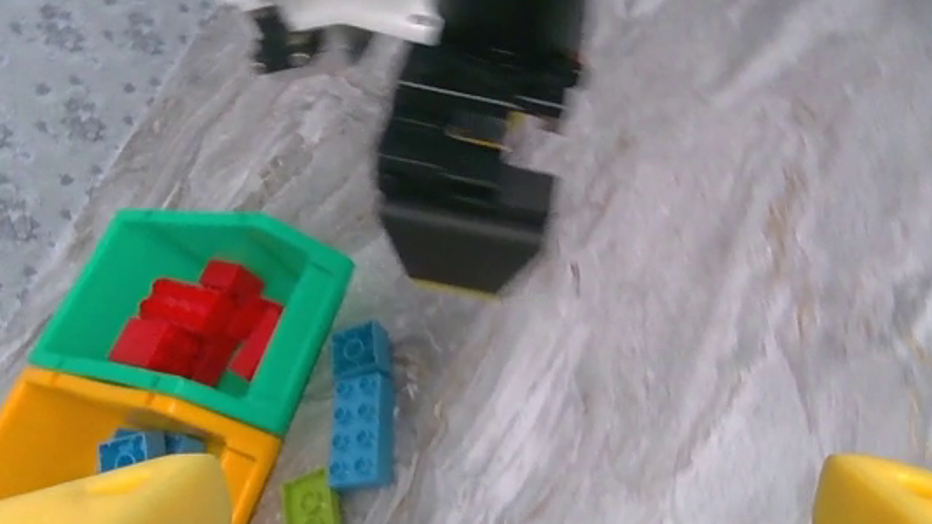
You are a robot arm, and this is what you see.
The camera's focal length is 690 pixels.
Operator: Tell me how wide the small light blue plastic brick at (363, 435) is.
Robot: 3.6 cm
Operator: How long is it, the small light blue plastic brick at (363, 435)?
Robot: 6.4 cm
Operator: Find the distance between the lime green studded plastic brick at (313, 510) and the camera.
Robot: 39.1 cm
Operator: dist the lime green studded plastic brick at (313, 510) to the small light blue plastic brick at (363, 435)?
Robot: 5.1 cm
